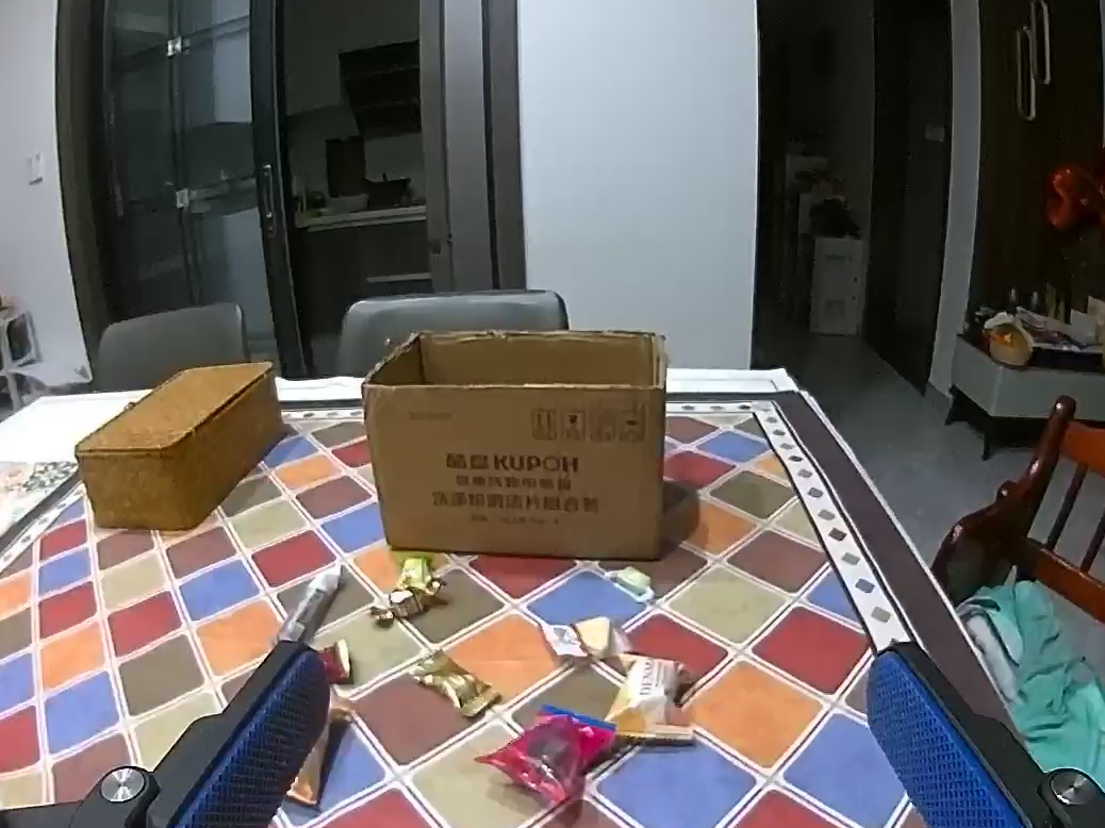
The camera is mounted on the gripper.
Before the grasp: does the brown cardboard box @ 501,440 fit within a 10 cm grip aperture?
no
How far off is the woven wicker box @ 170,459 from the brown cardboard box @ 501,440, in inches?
13.6 in
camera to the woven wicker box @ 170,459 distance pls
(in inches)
21.2 in
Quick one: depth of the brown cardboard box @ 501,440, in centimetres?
48.3 cm
